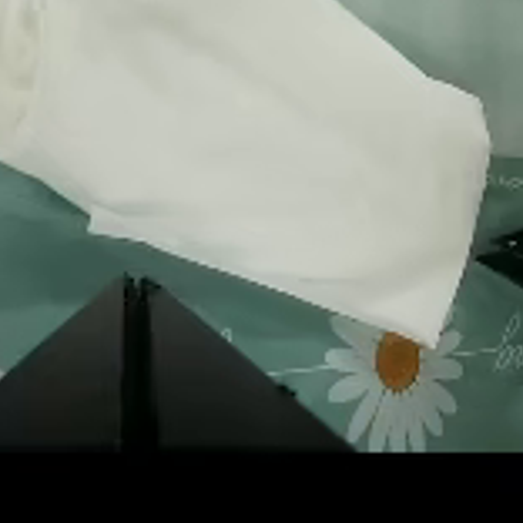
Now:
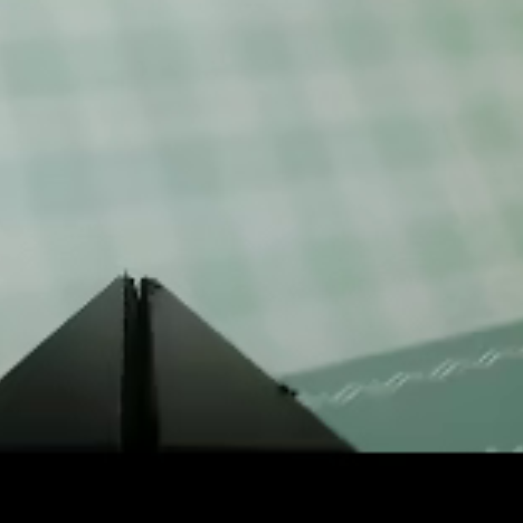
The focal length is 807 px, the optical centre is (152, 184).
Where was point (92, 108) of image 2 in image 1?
out of view
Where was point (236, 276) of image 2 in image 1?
[213, 6]
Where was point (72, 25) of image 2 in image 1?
out of view
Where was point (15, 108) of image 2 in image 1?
out of view
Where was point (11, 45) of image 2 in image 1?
out of view
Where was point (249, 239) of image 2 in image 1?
out of view
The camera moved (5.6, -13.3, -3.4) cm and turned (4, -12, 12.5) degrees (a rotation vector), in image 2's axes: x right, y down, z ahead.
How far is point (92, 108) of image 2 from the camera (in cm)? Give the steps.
Match in image 1: out of view, so can't triangulate
Estimated depth ~ 46.5 cm
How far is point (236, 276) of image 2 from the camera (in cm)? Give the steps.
Match in image 1: (213, 6)
Lens distortion: small
With the camera's turn undone = (213, 6) rotated by (-4, 12, -12.5) degrees = (349, 31)
Parallax in y = 31 - 276 = -245 px
Pixels from centre = 31 - 184 = -153 px
Depth = (focal length * move down - pixels from centre * move ahead) / parallax = (807 * (-13.3) - (-153) * (-3.4)) / (-245) = (-10733.1 - 520.2) / (-245) = -11253.3 / (-245) = 45.9 cm
